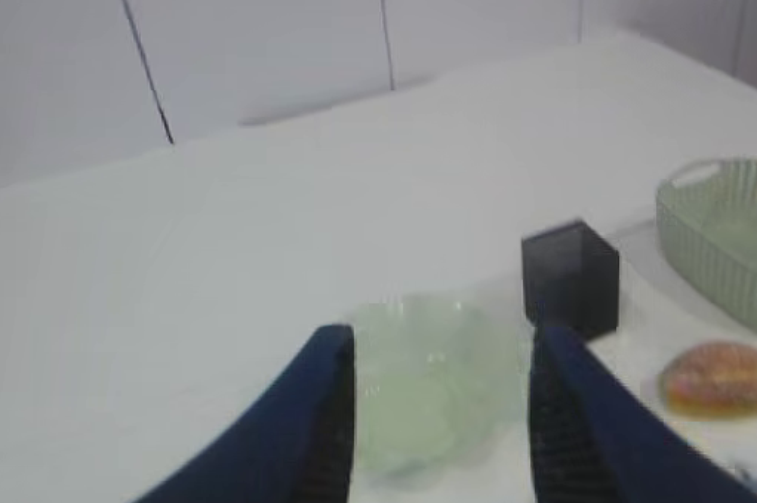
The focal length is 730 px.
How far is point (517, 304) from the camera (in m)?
0.805
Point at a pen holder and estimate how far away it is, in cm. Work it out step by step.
Location: (571, 280)
Endpoints: (523, 280), (618, 280)
Size in the image = 618 - 523 = 95 px
Physical size ≈ 9.3 cm
Distance from the camera = focal length × physical size / size in the image = 730 × 9.3 / 95 = 71.5 cm
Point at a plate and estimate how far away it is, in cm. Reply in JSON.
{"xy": [428, 383], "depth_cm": 72.0}
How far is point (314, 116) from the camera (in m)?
1.245
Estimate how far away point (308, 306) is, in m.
0.839
